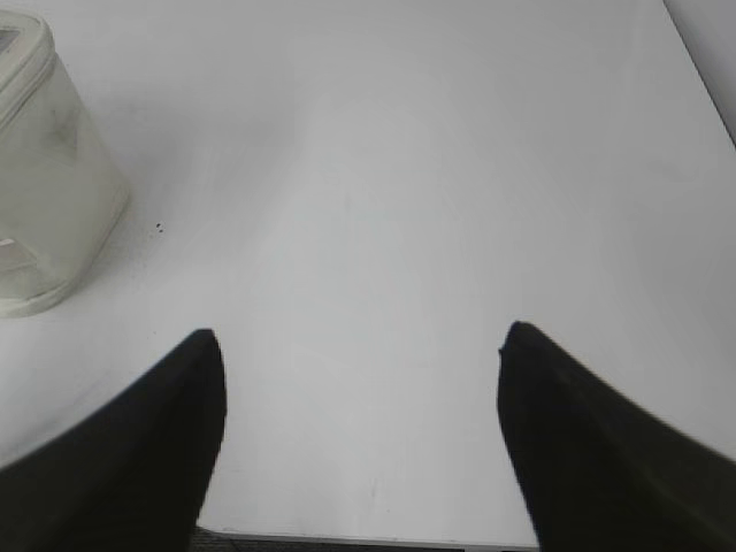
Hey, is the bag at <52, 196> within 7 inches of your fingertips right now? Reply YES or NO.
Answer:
NO
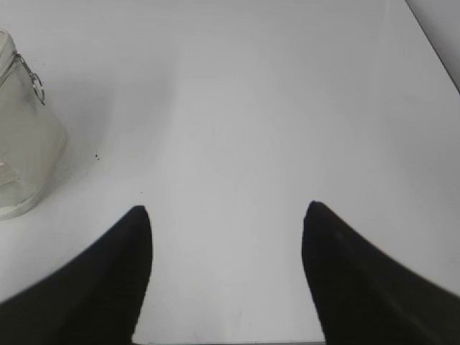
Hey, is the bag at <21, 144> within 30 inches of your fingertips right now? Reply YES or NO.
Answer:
YES
